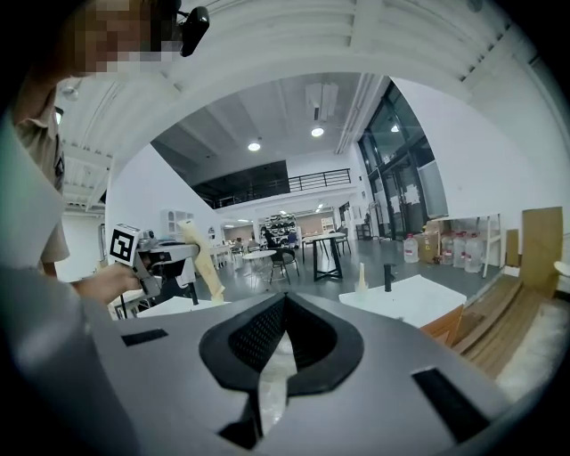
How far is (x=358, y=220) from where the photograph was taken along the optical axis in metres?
6.136

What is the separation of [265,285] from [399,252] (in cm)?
324.2

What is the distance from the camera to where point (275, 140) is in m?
6.622

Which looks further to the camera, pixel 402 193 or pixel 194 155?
pixel 194 155

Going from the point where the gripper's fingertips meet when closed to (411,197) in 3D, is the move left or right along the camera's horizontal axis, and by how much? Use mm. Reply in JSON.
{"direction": "right", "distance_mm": 3533}

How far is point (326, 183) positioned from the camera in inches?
258.72

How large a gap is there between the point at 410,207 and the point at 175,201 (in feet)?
22.208

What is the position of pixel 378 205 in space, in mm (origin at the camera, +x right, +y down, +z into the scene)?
(3655, -848, 4791)

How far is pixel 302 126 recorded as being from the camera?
5.744 meters

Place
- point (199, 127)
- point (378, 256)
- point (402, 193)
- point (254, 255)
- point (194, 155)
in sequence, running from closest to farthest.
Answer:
point (254, 255), point (378, 256), point (402, 193), point (199, 127), point (194, 155)

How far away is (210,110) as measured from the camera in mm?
4023

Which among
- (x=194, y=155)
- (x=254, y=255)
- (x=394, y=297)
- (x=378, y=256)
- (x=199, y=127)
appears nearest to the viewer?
(x=394, y=297)

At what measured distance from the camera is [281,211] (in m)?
7.656

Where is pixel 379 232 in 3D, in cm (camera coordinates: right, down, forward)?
(393.1, 28.3, 505.9)

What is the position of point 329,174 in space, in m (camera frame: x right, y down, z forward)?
(2.164, -2.722, 6.569)

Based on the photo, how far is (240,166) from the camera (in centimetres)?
694.1

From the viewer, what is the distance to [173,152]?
533.6 centimetres

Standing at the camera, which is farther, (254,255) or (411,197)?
(411,197)

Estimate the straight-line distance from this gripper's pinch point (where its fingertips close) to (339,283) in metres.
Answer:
2.227

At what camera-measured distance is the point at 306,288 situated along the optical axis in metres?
2.031

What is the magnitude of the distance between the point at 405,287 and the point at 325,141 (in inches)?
304.35

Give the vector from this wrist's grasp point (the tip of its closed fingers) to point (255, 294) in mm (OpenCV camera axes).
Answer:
(-528, 1075, 1941)

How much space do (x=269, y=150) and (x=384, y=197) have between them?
6042mm

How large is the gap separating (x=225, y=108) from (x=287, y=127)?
2.965m

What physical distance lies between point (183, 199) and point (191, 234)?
14.411ft

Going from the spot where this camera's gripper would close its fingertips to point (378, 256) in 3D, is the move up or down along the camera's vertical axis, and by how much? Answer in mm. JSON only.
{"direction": "down", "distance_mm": 694}

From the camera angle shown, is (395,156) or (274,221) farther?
(274,221)
